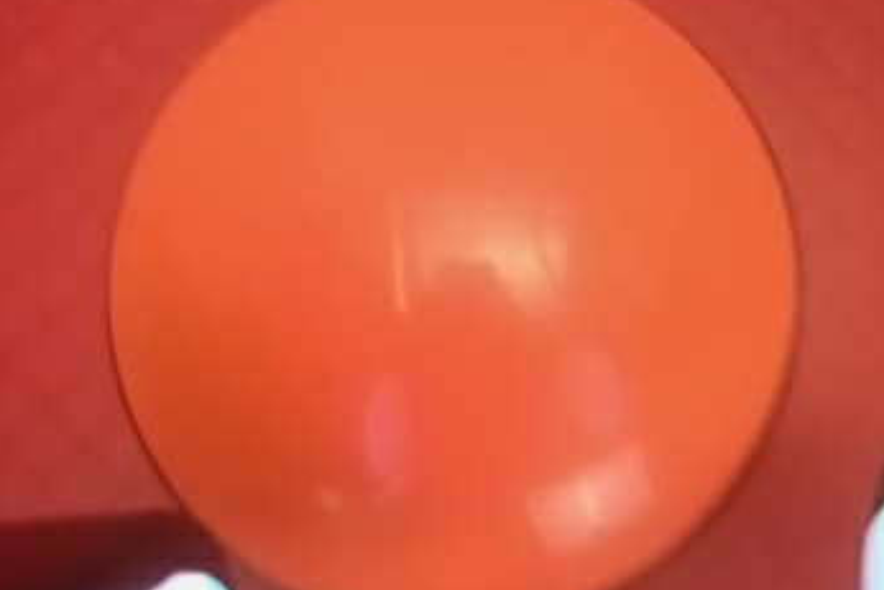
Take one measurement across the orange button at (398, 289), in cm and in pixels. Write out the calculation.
Physical size ~ 7.0 cm
Edges: (111, 289), (795, 289)
Apparent size = 795 - 111 = 684 px
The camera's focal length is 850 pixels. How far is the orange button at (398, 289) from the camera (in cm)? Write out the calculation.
Distance from the camera = focal length * physical size / apparent size = 850 * 7.0 / 684 = 8.7 cm
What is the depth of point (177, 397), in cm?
8.2
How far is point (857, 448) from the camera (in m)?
0.122
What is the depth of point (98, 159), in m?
0.116
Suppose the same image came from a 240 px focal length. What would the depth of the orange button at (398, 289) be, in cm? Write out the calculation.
Distance from the camera = focal length * physical size / apparent size = 240 * 7.0 / 684 = 2.5 cm
